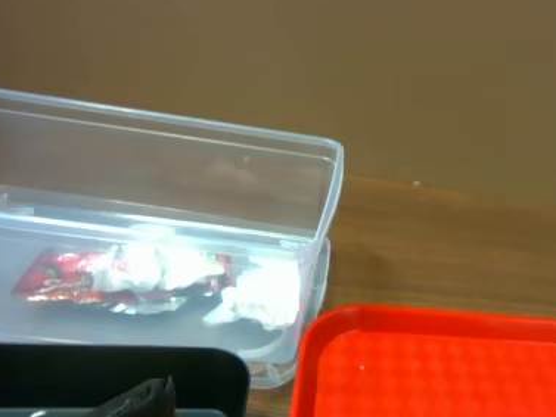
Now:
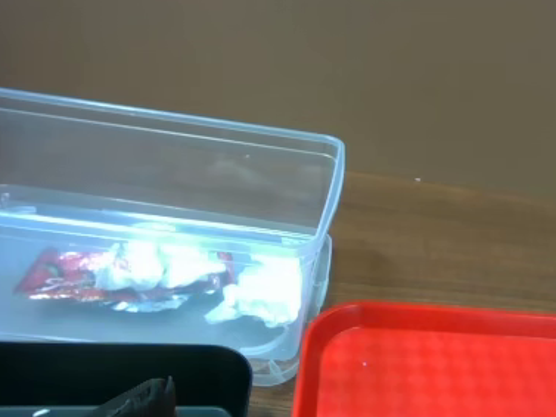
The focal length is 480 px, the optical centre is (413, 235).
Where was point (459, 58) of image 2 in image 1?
[458, 62]
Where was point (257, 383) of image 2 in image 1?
[255, 386]
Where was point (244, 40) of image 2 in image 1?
[243, 43]
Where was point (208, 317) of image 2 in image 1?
[206, 319]
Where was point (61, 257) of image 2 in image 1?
[59, 258]
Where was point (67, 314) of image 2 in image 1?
[64, 316]
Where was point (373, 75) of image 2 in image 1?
[373, 79]
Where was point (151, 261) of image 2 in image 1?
[149, 263]
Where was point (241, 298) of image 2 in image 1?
[239, 300]
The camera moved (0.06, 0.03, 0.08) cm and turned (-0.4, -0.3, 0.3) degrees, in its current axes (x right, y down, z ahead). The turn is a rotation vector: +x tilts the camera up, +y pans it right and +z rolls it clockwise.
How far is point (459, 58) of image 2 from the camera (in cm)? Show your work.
Same point in image 1: (458, 62)
Lens distortion: small
With the camera's turn undone = (458, 62) rotated by (0.4, 0.3, -0.3) degrees = (460, 58)
Disparity in x = 460 - 459 = 1 px, too small to triangulate
Depth by eye: about 54.1 cm
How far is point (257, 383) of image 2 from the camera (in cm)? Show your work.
Same point in image 1: (255, 386)
Lens distortion: small
With the camera's turn undone = (255, 386) rotated by (0.4, 0.3, -0.3) degrees = (259, 383)
Disparity in x = 259 - 257 = 2 px, too small to triangulate
Depth by eye: about 29.5 cm
